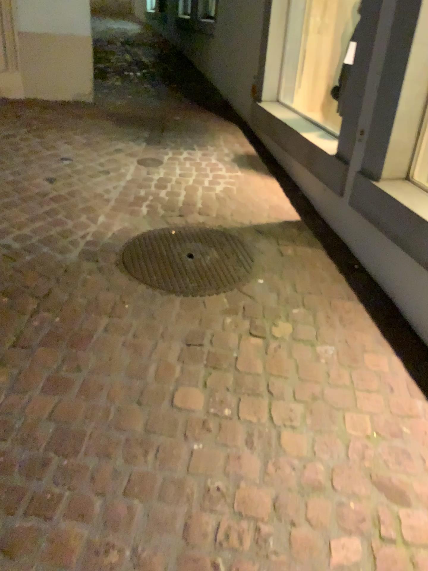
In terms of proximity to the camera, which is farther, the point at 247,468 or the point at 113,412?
the point at 113,412

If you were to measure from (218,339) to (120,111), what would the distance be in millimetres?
3299

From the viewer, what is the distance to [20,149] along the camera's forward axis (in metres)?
3.35

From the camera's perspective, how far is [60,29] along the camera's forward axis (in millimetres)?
4219

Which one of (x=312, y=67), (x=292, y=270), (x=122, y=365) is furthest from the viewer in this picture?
(x=312, y=67)

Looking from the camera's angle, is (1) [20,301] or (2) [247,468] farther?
(1) [20,301]

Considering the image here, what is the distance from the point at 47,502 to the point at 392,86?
2.10 meters

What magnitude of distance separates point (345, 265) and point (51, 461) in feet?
5.41

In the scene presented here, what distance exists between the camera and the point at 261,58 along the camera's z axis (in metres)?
3.90

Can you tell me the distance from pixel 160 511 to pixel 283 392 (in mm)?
591

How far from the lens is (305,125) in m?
3.28

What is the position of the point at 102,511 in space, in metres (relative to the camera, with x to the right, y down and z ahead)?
(-0.29, 0.61, 1.27)

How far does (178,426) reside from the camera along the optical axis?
1521 mm

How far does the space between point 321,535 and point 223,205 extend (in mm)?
2059

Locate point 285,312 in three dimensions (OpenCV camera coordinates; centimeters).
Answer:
(31, 14, 206)

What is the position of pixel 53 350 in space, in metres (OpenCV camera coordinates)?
(-0.60, 0.26, 1.79)

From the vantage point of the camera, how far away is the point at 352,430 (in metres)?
1.54

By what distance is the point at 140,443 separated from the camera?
146 cm

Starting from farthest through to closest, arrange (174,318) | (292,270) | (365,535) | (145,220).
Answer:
(145,220), (292,270), (174,318), (365,535)

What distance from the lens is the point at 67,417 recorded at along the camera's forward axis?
152 cm

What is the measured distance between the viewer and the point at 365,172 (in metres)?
2.37

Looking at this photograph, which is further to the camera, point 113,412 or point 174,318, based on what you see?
point 174,318

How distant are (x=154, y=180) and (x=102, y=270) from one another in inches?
43.9
